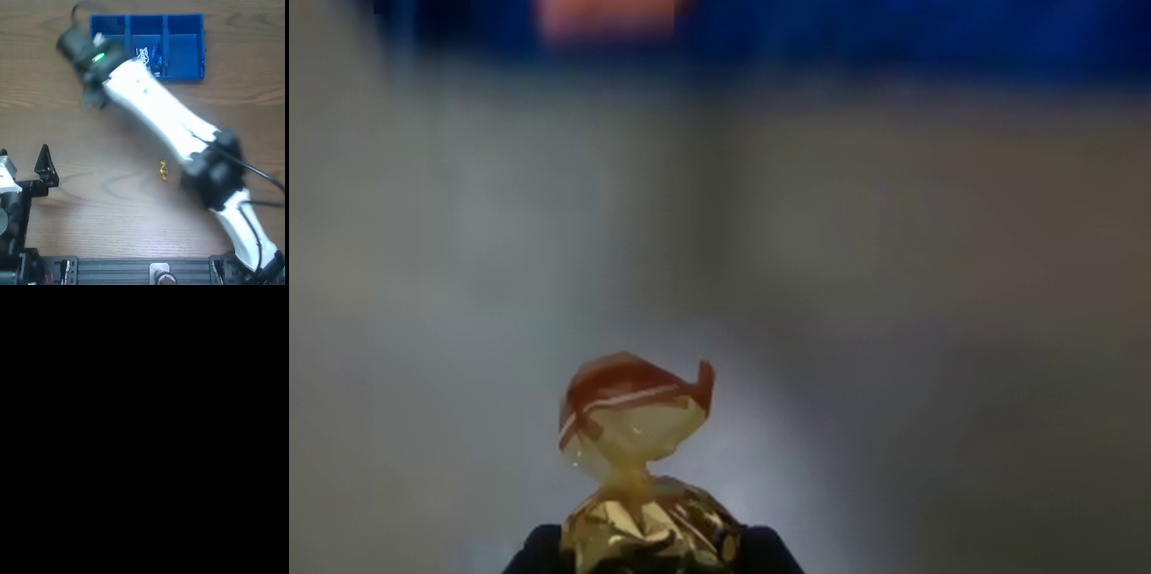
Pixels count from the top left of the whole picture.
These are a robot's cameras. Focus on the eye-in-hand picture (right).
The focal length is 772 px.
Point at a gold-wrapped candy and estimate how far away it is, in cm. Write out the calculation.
Location: (640, 542)
Opposite edges: (562, 531), (738, 531)
Size in pixels = 738 − 562 = 176 px
Physical size ≈ 2.0 cm
Depth = focal length × physical size / size in pixels = 772 × 2.0 / 176 = 8.8 cm
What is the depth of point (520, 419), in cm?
22.5
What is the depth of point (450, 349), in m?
0.223
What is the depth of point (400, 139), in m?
0.215
